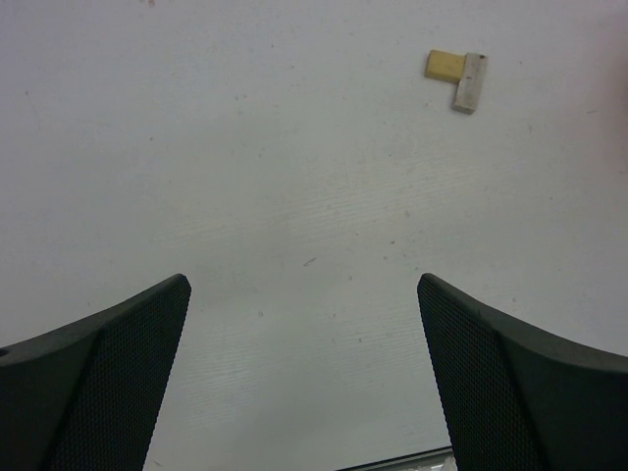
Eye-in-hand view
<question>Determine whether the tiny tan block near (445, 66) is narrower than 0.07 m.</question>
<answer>Yes.</answer>
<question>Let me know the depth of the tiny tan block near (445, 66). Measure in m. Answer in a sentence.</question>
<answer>The picture puts the tiny tan block near (445, 66) at a depth of 0.349 m.</answer>
